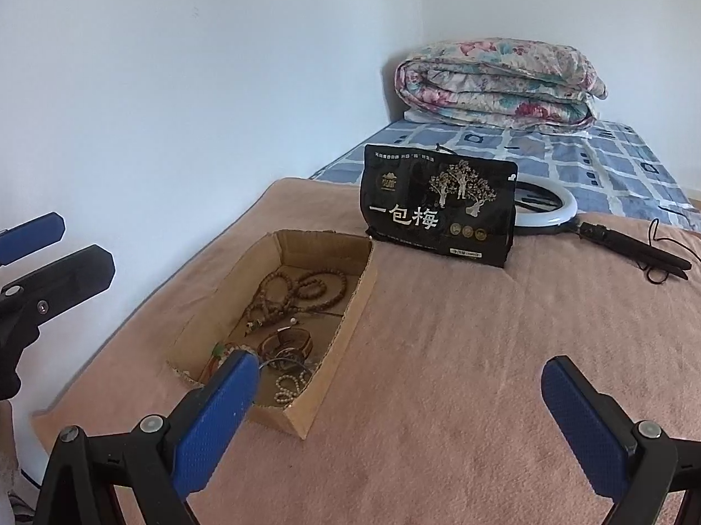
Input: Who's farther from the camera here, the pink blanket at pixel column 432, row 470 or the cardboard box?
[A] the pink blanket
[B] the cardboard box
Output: [B] the cardboard box
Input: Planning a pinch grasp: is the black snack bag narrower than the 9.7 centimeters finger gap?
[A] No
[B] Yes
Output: [A] No
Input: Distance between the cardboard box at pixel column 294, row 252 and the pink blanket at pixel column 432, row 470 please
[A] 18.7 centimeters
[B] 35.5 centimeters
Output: [B] 35.5 centimeters
